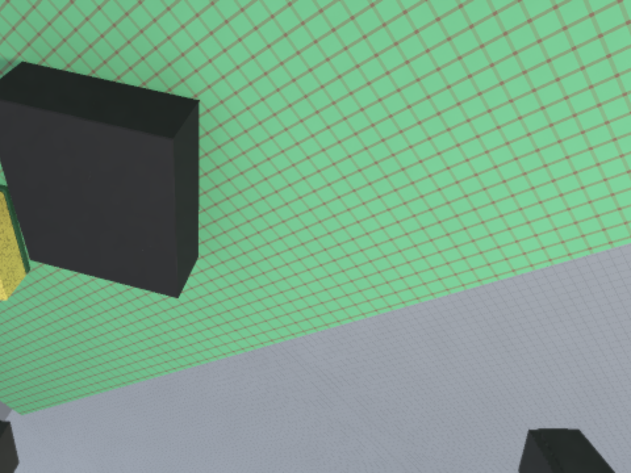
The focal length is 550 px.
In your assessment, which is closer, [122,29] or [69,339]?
[122,29]

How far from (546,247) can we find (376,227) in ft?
0.34

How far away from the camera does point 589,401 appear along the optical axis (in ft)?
5.87

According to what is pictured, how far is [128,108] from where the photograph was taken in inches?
11.96

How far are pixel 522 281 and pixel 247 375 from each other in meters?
1.06

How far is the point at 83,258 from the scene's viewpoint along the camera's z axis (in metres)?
0.37

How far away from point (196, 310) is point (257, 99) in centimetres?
21.2

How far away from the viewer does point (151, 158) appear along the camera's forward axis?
30.0 centimetres

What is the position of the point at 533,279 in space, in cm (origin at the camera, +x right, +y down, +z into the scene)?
(56.5, 11.2, 149.5)

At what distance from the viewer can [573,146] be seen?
0.987 feet

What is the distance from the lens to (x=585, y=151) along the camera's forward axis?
302 mm

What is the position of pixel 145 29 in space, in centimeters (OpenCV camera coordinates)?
(-9.3, -11.3, 29.7)

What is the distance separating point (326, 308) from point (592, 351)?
1.46 metres

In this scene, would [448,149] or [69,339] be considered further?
[69,339]

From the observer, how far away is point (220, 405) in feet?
7.45

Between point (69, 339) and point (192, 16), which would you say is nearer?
point (192, 16)

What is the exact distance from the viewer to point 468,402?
1.92 metres
